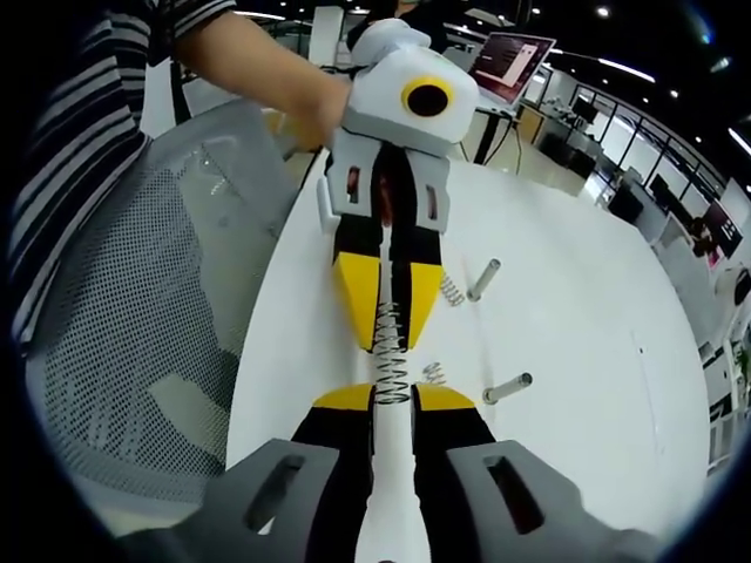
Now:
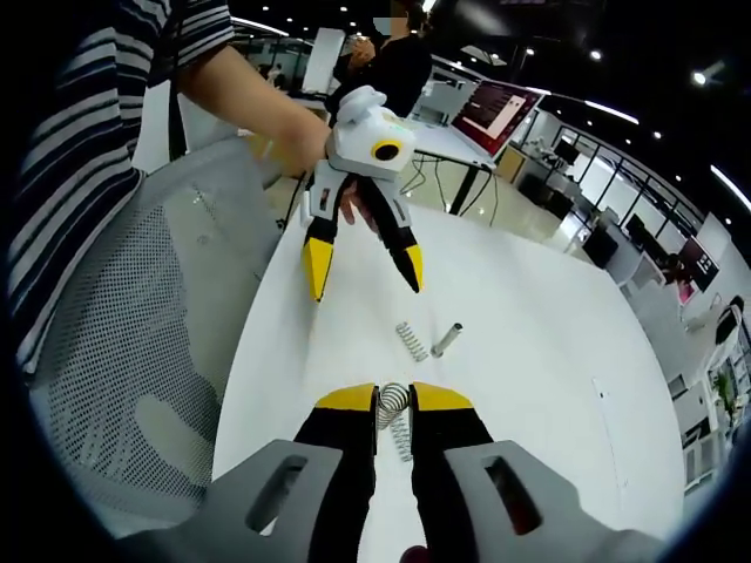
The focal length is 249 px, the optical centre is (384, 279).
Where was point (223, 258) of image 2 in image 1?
[239, 216]
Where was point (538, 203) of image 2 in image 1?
[560, 163]
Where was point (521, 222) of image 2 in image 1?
[546, 180]
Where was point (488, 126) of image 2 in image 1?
[503, 75]
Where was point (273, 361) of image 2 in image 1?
[296, 314]
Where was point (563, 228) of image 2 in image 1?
[588, 187]
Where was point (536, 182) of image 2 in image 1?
[557, 141]
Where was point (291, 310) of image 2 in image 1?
[314, 261]
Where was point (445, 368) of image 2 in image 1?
[482, 313]
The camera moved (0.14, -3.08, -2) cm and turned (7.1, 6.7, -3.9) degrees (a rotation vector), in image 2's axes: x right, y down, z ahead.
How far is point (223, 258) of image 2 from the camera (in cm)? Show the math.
In image 1: (239, 216)
Lens distortion: too large to triangulate
Depth ≈ 25.7 cm
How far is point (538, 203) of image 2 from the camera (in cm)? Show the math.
In image 1: (560, 163)
Lens distortion: too large to triangulate
Depth ≈ 398.9 cm
